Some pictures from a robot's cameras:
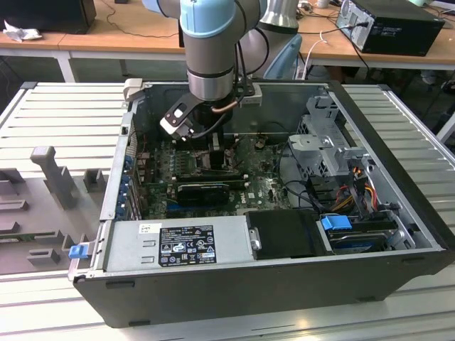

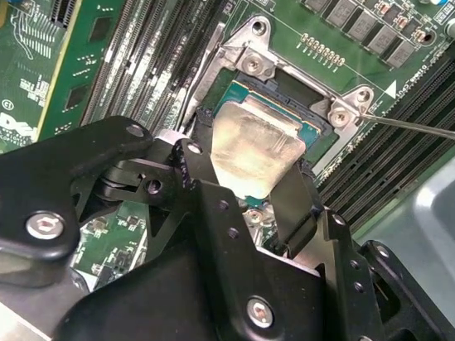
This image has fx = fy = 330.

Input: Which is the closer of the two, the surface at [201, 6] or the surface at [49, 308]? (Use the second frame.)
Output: the surface at [49, 308]
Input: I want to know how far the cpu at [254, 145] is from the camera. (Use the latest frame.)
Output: 145 millimetres
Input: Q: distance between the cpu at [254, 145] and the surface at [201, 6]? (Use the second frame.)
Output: 60 millimetres
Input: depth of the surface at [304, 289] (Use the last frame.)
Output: 84 millimetres
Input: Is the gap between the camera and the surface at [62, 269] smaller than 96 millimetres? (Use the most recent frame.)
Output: yes
